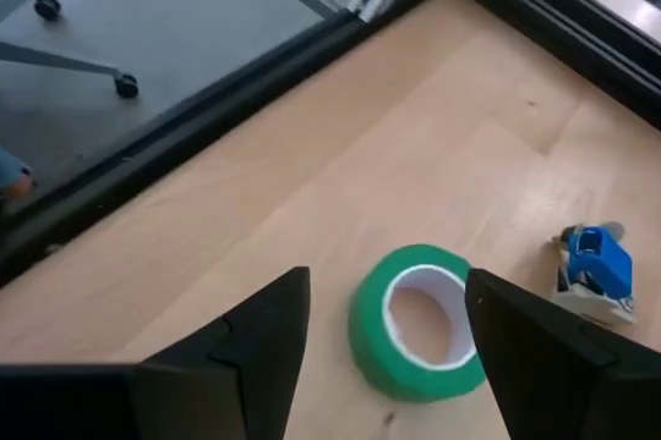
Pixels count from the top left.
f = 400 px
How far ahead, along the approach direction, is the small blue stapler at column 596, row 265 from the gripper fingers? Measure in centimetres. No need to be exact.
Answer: 6 centimetres
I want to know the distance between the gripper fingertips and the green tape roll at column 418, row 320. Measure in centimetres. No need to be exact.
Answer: 8 centimetres
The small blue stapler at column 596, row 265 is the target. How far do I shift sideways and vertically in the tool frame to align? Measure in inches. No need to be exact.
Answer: 4 inches right; 1 inch down
